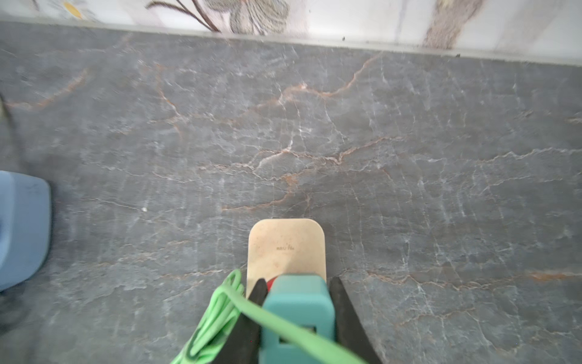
(1) Which lies at a shorter distance from the camera: the teal charger plug at <297, 315> or the surface at <175, 80>?
Solution: The teal charger plug at <297, 315>.
(2) How far from the surface at <64, 320> is the teal charger plug at <297, 315>?
Solution: Straight line: 9.4 inches.
(3) How far off is the surface at <456, 281> from whoever took this picture?
Solution: Estimated at 5.9 inches.
(4) Depth estimate for the surface at <399, 233>, please.
Solution: 6.4 inches.
(5) Depth to the surface at <215, 41>, please.
Solution: I'd say 9.7 inches.
